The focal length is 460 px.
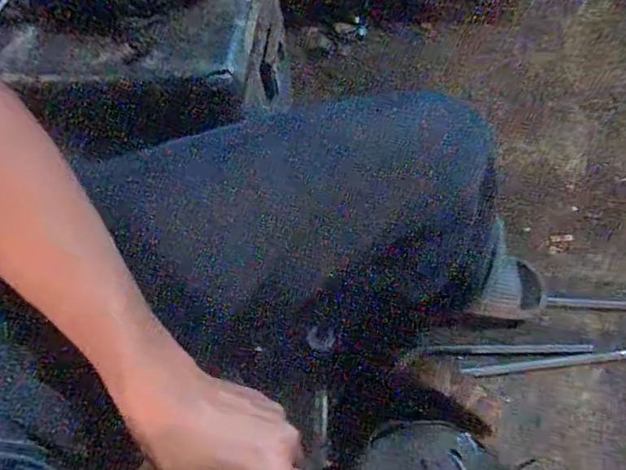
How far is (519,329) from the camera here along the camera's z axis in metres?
0.77

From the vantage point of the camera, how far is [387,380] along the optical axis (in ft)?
1.82

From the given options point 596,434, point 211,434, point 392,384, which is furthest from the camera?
point 596,434

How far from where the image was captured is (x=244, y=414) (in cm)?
29.9

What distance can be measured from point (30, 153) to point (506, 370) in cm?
73.8

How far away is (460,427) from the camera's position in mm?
554

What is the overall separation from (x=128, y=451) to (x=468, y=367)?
23.21 inches

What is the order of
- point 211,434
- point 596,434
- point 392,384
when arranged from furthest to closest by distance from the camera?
point 596,434 → point 392,384 → point 211,434

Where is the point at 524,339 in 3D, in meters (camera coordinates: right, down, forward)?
(0.354, 0.175, 0.764)

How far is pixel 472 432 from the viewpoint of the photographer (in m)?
0.55

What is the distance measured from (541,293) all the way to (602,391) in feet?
0.59

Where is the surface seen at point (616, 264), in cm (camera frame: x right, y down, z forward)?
(53.2, 5.2, 80.0)

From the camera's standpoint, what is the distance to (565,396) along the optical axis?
763 mm

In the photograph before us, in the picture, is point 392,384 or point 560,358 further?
point 560,358

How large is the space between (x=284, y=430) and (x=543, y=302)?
631 millimetres

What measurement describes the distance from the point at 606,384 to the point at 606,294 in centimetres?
14.8

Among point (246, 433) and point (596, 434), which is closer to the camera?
point (246, 433)

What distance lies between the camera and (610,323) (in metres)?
0.76

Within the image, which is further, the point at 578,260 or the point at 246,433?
the point at 578,260

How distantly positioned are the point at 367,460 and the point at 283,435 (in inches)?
10.97

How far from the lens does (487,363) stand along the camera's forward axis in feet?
2.47

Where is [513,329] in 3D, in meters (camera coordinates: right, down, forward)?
(0.338, 0.160, 0.770)

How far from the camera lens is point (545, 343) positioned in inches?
29.89
